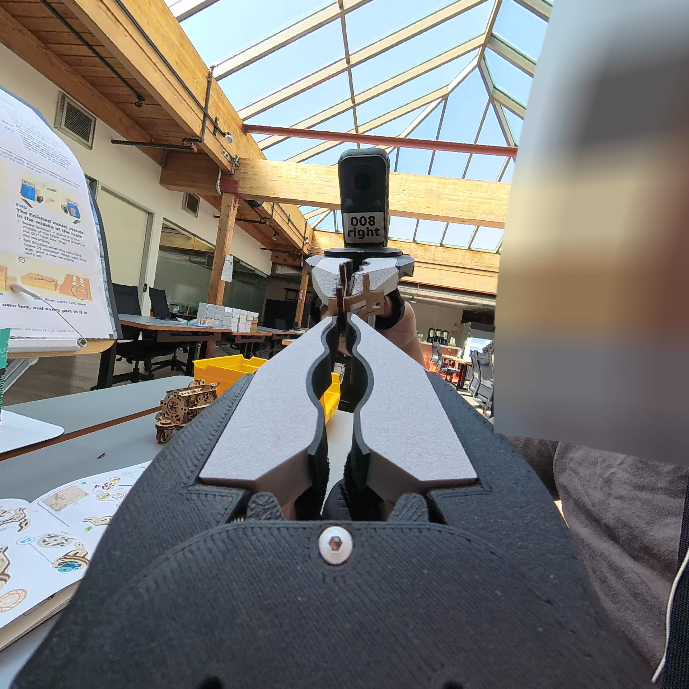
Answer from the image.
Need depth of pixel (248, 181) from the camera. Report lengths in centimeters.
around 468.9 cm
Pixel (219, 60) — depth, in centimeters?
around 396.6 cm
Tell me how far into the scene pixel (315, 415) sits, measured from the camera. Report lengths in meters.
around 0.080 m
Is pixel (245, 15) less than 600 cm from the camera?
yep
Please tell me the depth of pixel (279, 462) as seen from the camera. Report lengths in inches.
around 2.7 in
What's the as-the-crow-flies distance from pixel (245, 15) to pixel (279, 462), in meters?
around 5.478 m
